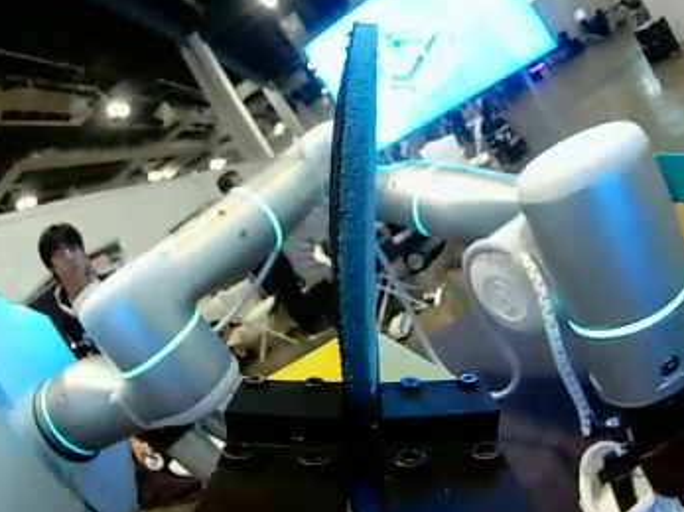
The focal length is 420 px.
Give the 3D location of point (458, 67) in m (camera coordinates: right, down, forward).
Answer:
(0.504, -0.803, 1.613)

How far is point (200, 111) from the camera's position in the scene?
21.969 feet

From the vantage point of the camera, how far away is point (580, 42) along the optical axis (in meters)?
5.70

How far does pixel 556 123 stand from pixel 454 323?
4.66 meters

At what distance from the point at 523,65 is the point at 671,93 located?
291.8 centimetres

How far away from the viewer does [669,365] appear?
0.20 metres

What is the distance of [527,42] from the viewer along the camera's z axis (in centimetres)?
143.9

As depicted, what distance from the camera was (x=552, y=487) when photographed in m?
0.47

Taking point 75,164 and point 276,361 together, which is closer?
point 276,361

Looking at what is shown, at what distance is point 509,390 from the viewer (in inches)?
27.54

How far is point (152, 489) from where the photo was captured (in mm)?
2442

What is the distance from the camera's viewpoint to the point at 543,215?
0.22 metres

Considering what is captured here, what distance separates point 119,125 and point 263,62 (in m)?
2.85

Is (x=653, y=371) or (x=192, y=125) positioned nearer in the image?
(x=653, y=371)

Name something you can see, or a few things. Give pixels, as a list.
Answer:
- insole [353,255]

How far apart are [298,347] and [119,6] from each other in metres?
4.71

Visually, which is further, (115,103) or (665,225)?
(115,103)

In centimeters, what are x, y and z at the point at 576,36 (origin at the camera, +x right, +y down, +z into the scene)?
(419.7, -376.3, 576.5)
